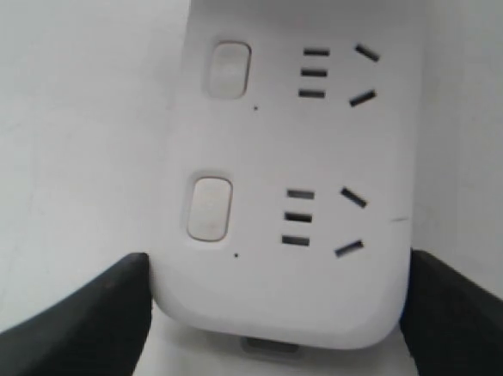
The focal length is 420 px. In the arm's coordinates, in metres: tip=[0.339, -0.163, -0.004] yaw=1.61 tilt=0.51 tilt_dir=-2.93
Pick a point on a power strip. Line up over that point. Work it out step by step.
Power strip: pixel (292, 283)
Spot straight below the gripper: (279, 299)
Error right in the picture: about 0.004 m
Error up in the picture: about 0.006 m
Picture right, in the arm's axes = (cos(yaw), sin(yaw)) = (cos(1.61), sin(1.61)) = (-0.039, 0.999)
Picture up, in the arm's axes = (-sin(yaw), cos(yaw)) = (-0.999, -0.039)
Move = error right * picture right + error up * picture up = 0.004 * (-0.039, 0.999) + 0.006 * (-0.999, -0.039) = (-0.006, 0.004) m
Goal = tip + move = (0.339, -0.163) + (-0.006, 0.004) = (0.333, -0.159) m
Distance to move = sqrt((-0.006)^2 + 0.004^2) = 0.007 m
Lined up already (within 0.02 m)? 0.007 < 0.02, so yes
